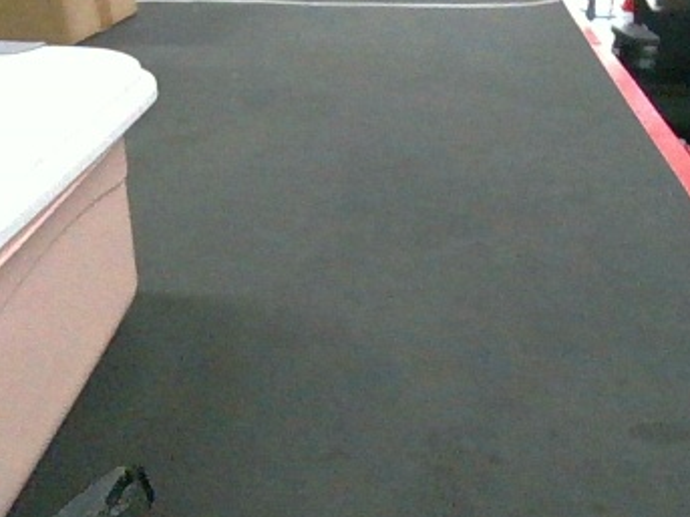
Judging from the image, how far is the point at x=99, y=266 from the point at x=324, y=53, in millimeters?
770 mm
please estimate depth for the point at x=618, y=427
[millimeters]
430 mm
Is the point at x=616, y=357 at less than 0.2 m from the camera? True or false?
false
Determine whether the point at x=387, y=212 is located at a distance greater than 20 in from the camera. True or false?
true
